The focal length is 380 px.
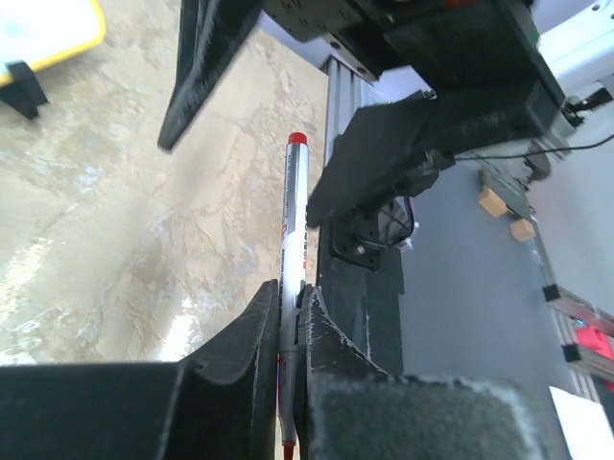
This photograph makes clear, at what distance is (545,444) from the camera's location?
0.107 ft

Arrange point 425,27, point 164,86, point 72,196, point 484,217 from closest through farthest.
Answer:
point 425,27, point 72,196, point 164,86, point 484,217

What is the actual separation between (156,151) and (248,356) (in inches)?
12.48

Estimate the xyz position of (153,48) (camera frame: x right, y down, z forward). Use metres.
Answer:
(-0.174, -0.203, 0.406)

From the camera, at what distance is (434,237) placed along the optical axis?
0.562 metres

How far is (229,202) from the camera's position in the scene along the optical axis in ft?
1.217

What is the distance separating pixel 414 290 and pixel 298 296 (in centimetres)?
36.5

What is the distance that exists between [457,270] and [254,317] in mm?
508

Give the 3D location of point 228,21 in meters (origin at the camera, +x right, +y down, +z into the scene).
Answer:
(-0.028, -0.071, 0.125)

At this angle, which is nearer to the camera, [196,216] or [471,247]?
[196,216]

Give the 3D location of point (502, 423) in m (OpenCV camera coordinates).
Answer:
(0.017, 0.017, 0.033)

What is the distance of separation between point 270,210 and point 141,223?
13.5 centimetres

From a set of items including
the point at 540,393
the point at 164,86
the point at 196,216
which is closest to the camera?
the point at 196,216

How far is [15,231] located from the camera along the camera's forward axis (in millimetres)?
250

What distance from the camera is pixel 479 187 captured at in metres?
0.755

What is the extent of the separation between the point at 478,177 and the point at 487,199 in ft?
0.274

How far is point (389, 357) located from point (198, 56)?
0.346m

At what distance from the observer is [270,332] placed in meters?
0.102

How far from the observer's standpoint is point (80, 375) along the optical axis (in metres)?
0.036

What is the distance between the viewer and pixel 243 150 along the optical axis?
416 millimetres

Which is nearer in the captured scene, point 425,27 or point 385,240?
point 425,27

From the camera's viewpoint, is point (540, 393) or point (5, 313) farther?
point (540, 393)

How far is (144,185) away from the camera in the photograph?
324 millimetres
